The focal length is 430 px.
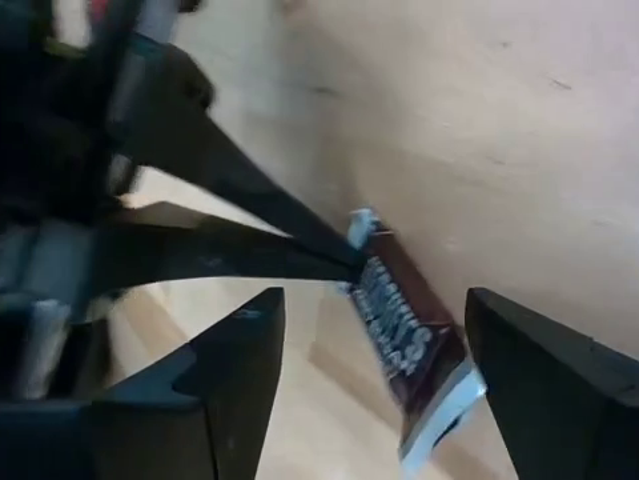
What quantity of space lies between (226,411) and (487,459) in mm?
93

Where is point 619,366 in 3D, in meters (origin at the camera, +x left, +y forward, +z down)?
(-0.048, 0.066, 0.020)

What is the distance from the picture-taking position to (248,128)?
20.6 cm

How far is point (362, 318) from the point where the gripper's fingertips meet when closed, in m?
0.04

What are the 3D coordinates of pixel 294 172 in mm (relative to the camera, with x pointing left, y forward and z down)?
(10, 181, -28)

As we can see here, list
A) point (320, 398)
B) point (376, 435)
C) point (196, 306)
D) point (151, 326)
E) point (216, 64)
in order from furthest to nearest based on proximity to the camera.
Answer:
point (151, 326) → point (196, 306) → point (216, 64) → point (320, 398) → point (376, 435)

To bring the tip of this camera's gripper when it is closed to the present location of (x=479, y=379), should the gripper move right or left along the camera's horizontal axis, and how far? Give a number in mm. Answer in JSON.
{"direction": "right", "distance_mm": 21}

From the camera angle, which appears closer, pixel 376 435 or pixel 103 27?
pixel 103 27

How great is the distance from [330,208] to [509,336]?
9.3cm

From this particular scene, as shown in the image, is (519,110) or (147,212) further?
(147,212)

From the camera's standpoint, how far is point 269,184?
141 millimetres

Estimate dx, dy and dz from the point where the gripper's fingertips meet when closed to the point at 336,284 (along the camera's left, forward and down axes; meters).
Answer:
(0.011, 0.056, -0.001)

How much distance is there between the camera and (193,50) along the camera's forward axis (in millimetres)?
242

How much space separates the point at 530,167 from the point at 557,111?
0.01 meters

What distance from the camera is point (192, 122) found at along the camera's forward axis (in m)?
0.13

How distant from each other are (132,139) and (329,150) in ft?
0.23

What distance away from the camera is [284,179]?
7.37 inches

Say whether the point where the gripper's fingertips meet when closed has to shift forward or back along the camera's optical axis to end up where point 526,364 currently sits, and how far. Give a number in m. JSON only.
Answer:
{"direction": "back", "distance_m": 0.029}

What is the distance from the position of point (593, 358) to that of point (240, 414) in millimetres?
59

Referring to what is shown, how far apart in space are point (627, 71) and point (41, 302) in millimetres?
155

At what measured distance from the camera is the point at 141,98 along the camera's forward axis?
11.8cm

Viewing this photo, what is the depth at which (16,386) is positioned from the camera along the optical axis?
0.413ft

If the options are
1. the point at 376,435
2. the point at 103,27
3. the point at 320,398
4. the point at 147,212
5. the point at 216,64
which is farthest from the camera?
the point at 216,64

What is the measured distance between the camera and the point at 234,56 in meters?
0.21

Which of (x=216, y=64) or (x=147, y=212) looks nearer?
(x=147, y=212)

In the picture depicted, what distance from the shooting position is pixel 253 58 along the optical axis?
19.7 cm

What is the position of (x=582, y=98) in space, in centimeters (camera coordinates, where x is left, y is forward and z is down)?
(-6.0, 9.5, -3.2)
